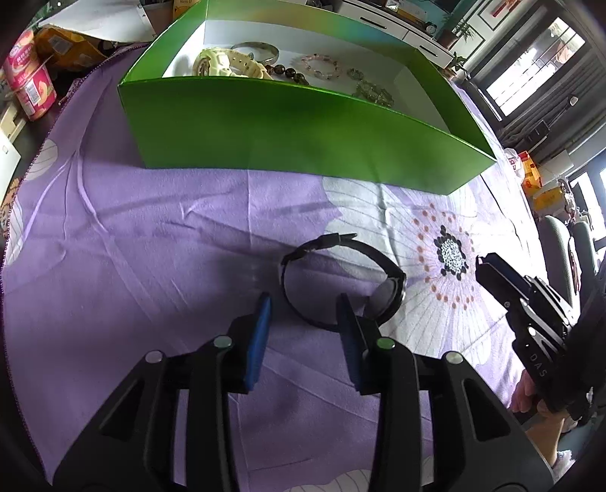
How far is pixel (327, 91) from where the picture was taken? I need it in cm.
9.4
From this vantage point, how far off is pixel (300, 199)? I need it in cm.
15.4
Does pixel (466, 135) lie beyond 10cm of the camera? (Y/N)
Y.
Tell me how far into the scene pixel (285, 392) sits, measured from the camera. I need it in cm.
11.3
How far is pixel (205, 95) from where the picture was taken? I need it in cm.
8.6
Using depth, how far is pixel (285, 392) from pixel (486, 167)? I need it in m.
0.235
